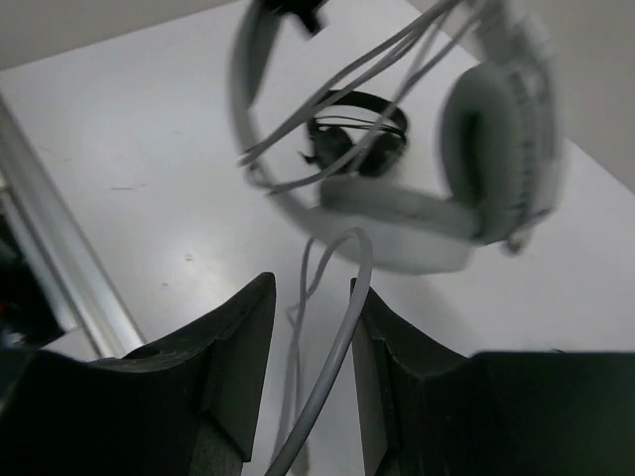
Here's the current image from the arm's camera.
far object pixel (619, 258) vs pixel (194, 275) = pixel (619, 258)
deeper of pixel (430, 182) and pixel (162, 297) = pixel (430, 182)
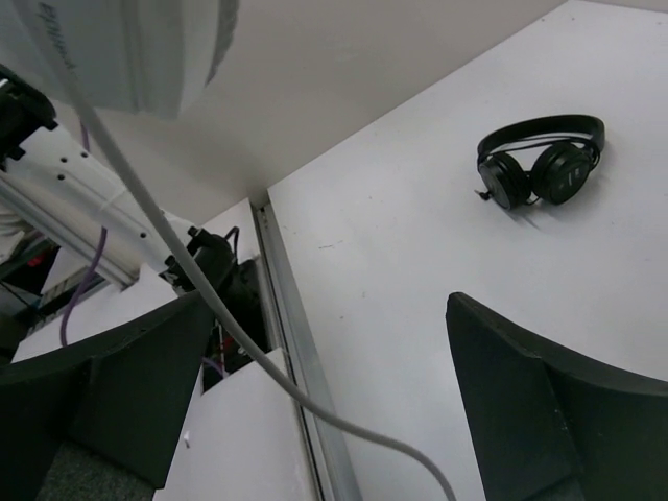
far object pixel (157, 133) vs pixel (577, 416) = pixel (157, 133)
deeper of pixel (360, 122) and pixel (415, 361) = pixel (360, 122)
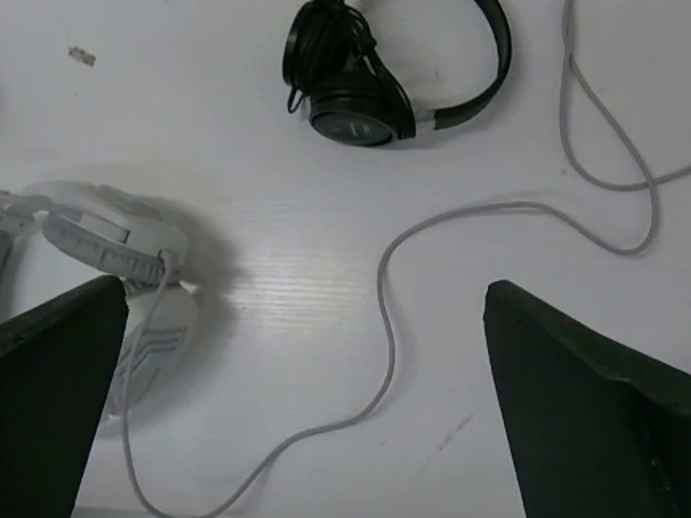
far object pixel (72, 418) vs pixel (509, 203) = pixel (509, 203)
